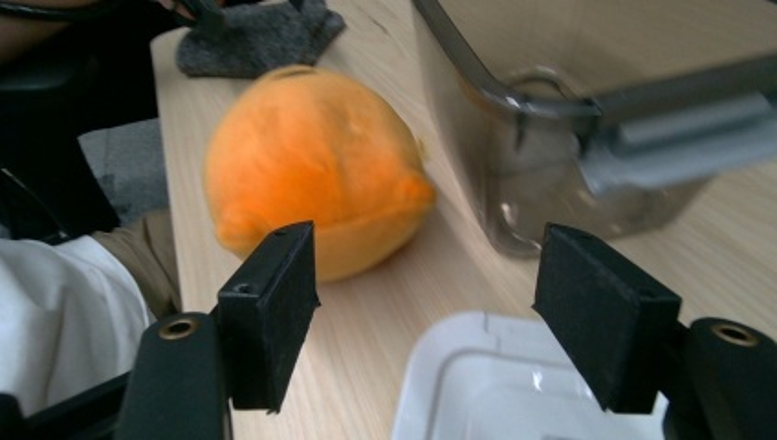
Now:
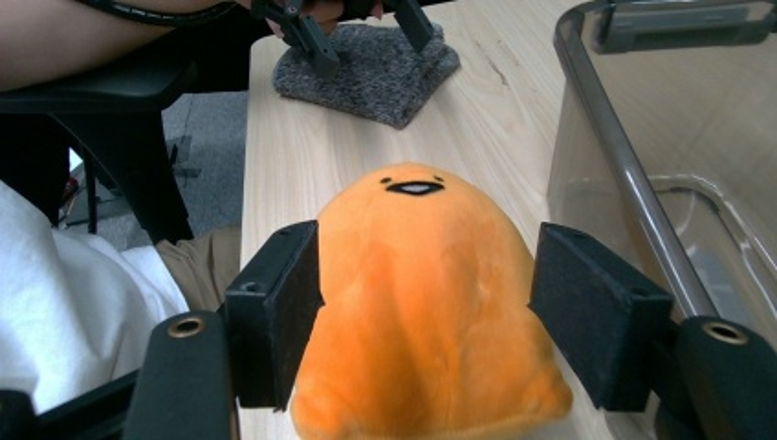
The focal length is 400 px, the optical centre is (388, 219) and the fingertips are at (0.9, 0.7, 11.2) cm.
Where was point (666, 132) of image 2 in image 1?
[508, 38]
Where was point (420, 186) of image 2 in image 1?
[299, 73]
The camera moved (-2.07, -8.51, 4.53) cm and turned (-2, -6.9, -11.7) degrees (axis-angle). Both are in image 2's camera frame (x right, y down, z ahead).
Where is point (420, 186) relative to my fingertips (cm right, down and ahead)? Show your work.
Same point in image 1: (299, 73)
Lens distortion: small
With the camera's turn undone = (299, 73) rotated by (2, 6.9, 11.7) degrees = (380, 49)
Parallax in y = 49 − 186 = -137 px
Pixels from centre = 49 − 219 = -170 px
Depth = (focal length × move down − pixels from centre × move ahead) / parallax = (400 × (-8.51) − (-170) × 4.53) / (-137) = (-3404 − (-770.1)) / (-137) = -2633.9 / (-137) = 19.2 cm
Right of the camera = (x − centre x) × depth / focal length = (420 − 388) × 19.2 / 400 = 1.5 cm
Down from the camera = (y − centre y) × depth / focal length = (186 − 219) × 19.2 / 400 = -1.6 cm
Offset = (right, down, depth) − fingertips = (1.5, -1.6, 19.2) − (0.9, 0.7, 11.2) = (0.6, -2.3, 8.0) cm
Between the fingers? no
